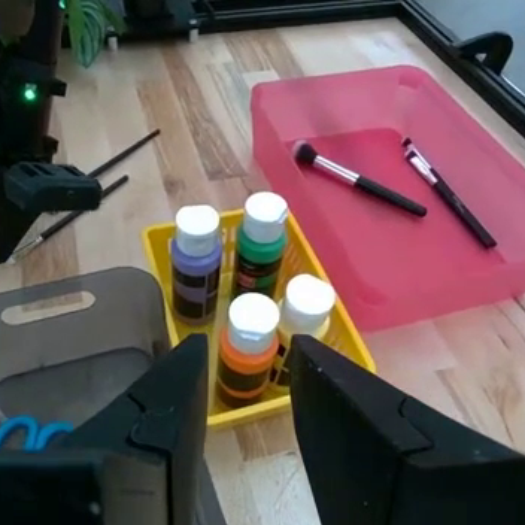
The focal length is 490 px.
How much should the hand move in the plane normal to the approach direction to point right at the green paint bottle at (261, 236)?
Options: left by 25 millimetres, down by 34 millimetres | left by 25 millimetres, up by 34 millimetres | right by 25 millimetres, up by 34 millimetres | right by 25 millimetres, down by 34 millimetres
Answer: right by 25 millimetres, down by 34 millimetres
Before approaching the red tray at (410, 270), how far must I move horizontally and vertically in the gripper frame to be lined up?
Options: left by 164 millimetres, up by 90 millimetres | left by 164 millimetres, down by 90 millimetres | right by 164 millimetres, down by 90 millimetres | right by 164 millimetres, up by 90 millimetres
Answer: right by 164 millimetres, down by 90 millimetres
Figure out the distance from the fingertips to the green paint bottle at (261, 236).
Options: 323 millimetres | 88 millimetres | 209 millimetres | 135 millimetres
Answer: 209 millimetres
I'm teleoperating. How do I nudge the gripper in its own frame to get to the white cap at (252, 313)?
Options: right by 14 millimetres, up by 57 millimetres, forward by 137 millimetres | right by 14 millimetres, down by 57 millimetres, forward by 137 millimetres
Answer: right by 14 millimetres, down by 57 millimetres, forward by 137 millimetres
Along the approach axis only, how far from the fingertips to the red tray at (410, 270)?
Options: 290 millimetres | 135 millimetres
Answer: 290 millimetres
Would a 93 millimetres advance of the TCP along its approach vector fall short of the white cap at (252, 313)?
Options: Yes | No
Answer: Yes
